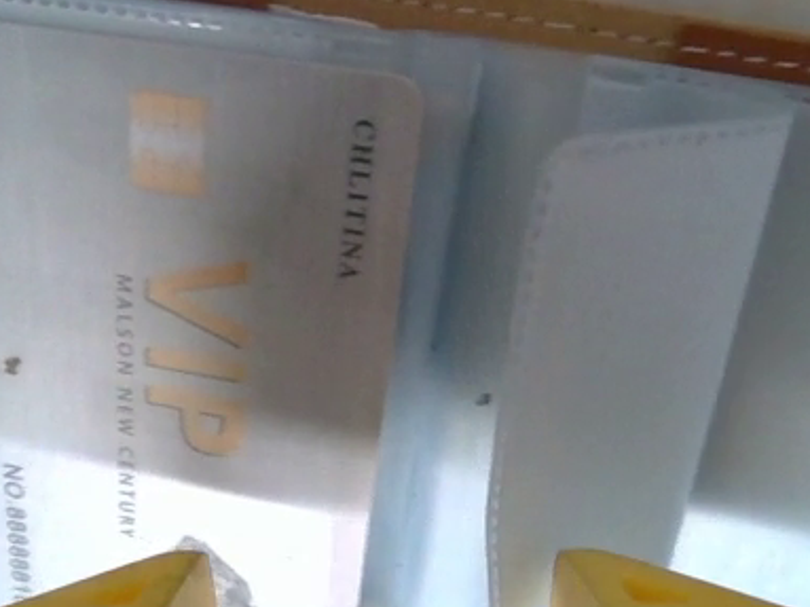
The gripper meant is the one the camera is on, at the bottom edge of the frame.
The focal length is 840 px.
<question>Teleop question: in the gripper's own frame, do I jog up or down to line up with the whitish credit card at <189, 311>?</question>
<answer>up</answer>
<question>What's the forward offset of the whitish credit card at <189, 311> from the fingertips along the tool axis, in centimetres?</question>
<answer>1.8 cm</answer>
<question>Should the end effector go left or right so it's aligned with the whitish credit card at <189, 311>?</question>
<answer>left</answer>
